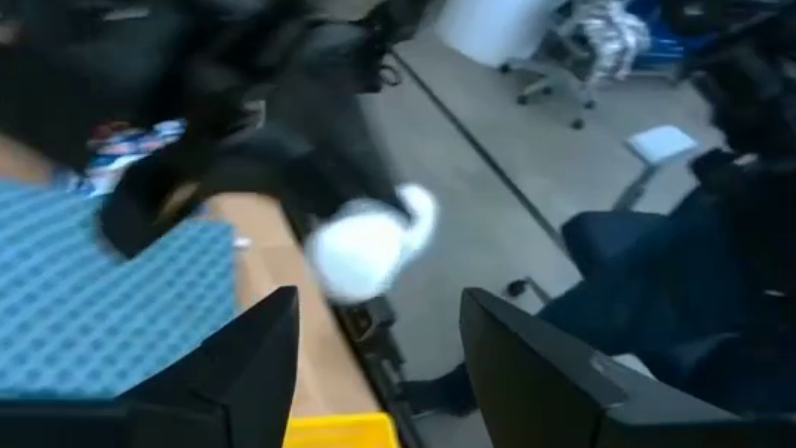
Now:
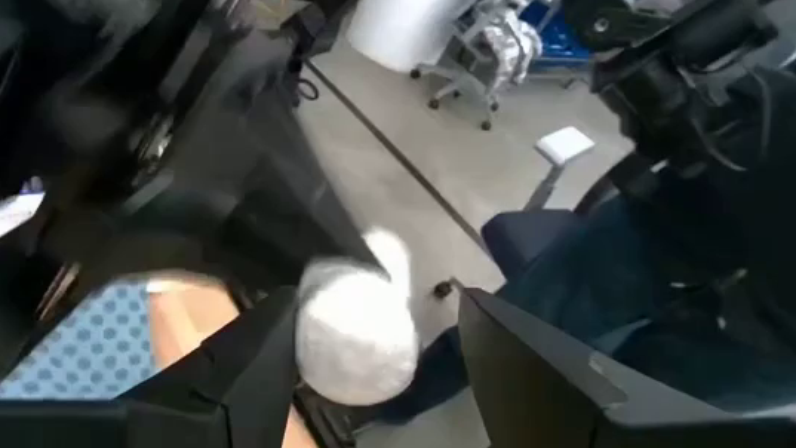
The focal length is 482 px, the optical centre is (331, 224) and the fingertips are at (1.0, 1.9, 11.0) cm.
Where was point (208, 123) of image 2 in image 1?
[291, 89]
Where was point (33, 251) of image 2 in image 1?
[169, 162]
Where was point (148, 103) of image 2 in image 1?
[253, 71]
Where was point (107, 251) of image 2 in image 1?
[220, 169]
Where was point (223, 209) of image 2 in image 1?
[293, 152]
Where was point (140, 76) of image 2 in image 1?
[243, 51]
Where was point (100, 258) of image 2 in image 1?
[215, 174]
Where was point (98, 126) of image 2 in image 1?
[218, 83]
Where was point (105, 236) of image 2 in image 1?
[216, 161]
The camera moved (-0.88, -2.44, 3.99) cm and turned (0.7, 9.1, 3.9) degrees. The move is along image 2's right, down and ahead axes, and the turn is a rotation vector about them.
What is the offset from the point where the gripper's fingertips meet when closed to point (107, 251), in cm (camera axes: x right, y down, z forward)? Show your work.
Match in image 1: (220, 169)
Lens distortion: small
Without the rotation = (220, 169) rotated by (-0.7, -9.1, -3.9) degrees = (132, 183)
Shift in y = 183 - 251 = -68 px
Pixels from centre = 183 - 224 = -41 px
Depth = (focal length × move down - pixels from centre × move ahead) / shift = (482 × (-2.44) - (-41) × 3.99) / (-68) = (-1176.08 - (-163.59)) / (-68) = -1012.49 / (-68) = 14.9 cm
Right of the camera = (x - centre x) × depth / focal length = (107 - 331) × 14.9 / 482 = -6.9 cm
Down from the camera = (y - centre y) × depth / focal length = (251 - 224) × 14.9 / 482 = 0.8 cm
From the fingertips = (right, down, depth) - fingertips = (-6.9, 0.8, 14.9) - (1.0, 1.9, 11.0) = (-7.9, -1.1, 3.9) cm
Would the fingertips close on that exact spot? no
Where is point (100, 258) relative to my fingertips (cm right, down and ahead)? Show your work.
Match in image 1: (215, 174)
Lens distortion: small
Without the rotation = (215, 174) rotated by (-0.7, -9.1, -3.9) degrees = (127, 189)
Shift in y = 189 - 258 = -69 px
Pixels from centre = 189 - 224 = -35 px
Depth = (focal length × move down - pixels from centre × move ahead) / shift = (482 × (-2.44) - (-35) × 3.99) / (-69) = (-1176.08 - (-139.65)) / (-69) = -1036.43 / (-69) = 15.0 cm
Right of the camera = (x - centre x) × depth / focal length = (100 - 331) × 15.0 / 482 = -7.2 cm
Down from the camera = (y - centre y) × depth / focal length = (258 - 224) × 15.0 / 482 = 1.1 cm
From the fingertips = (right, down, depth) - fingertips = (-7.2, 1.1, 15.0) - (1.0, 1.9, 11.0) = (-8.2, -0.8, 4.0) cm
Would the fingertips close on that exact spot? no
